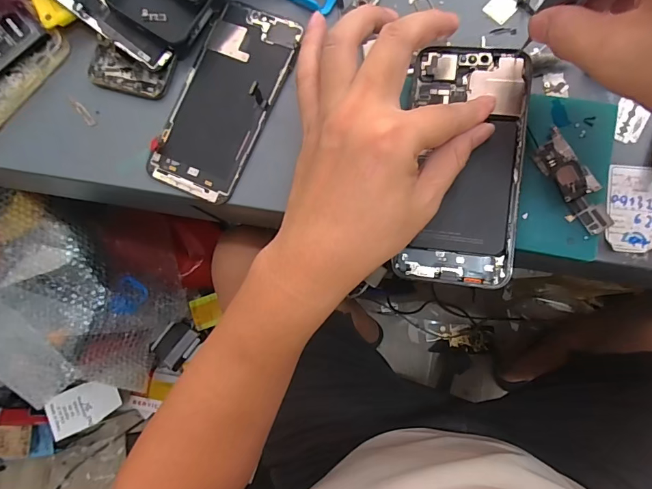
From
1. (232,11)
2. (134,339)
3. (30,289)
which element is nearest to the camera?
(232,11)

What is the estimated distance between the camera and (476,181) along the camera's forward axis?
0.26 meters

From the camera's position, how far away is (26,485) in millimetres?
1081

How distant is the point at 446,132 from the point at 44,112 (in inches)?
13.02

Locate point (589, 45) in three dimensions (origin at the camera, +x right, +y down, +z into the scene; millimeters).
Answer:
(118, -89, 173)

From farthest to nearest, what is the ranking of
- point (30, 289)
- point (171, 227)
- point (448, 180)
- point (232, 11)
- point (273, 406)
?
point (171, 227) > point (30, 289) > point (232, 11) > point (273, 406) > point (448, 180)

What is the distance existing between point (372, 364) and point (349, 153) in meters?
0.39

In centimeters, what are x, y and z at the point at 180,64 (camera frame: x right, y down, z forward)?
(-11.4, -14.3, 33.6)

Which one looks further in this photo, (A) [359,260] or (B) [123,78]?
(B) [123,78]

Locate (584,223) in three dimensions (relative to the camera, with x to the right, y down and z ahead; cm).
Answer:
(16.8, -1.3, 24.7)

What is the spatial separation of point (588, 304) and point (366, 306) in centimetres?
51.8

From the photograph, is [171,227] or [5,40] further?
[171,227]

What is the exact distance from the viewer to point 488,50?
0.867 ft

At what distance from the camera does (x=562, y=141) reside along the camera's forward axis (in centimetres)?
25.6

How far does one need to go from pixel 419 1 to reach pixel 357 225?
0.21 m

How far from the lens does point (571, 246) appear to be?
0.25 meters

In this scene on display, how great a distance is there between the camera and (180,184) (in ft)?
1.05

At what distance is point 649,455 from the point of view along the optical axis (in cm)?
40.8

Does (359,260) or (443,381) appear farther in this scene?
(443,381)

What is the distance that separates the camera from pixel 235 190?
0.31 m

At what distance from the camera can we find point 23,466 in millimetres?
1071

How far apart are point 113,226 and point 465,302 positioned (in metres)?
0.78

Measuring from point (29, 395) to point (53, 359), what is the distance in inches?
2.59
